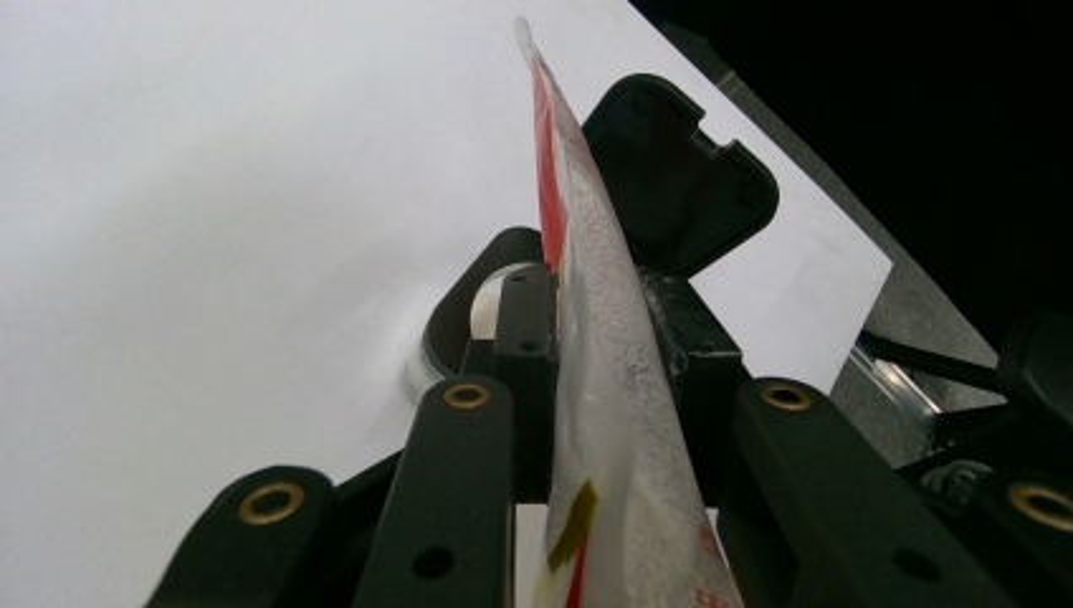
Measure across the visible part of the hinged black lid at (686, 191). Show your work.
Actual size ≈ 7.3 cm
Edge pixels: (615, 83), (727, 252)
Size in pixels = √((727 - 615)² + (252 - 83)²) = 203 px
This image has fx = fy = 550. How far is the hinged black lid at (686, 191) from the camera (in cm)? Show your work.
Distance from the camera = focal length × actual size / size in pixels = 550 × 7.3 / 203 = 19.8 cm
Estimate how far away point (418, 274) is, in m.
0.30
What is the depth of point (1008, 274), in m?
1.06
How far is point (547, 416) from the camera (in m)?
0.09
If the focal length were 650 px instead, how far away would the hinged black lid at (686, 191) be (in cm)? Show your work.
Distance from the camera = focal length × actual size / size in pixels = 650 × 7.3 / 203 = 23.4 cm
